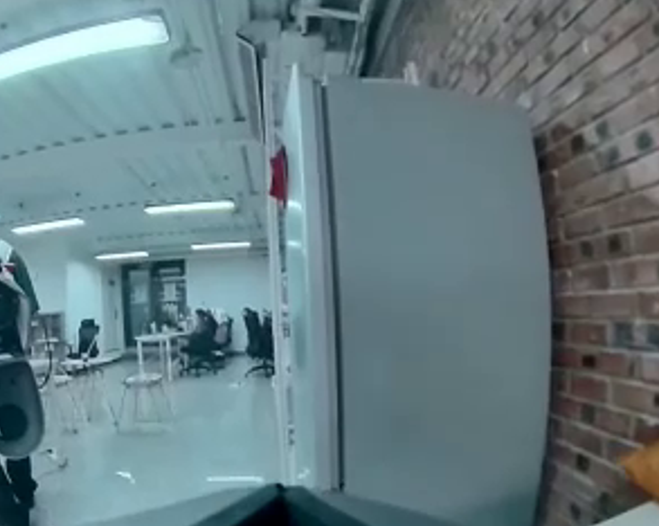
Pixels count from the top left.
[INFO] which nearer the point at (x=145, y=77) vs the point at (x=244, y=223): the point at (x=145, y=77)
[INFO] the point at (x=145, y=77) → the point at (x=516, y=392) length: 3.04 metres
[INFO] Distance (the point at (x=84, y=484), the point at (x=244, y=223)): 3.13 metres
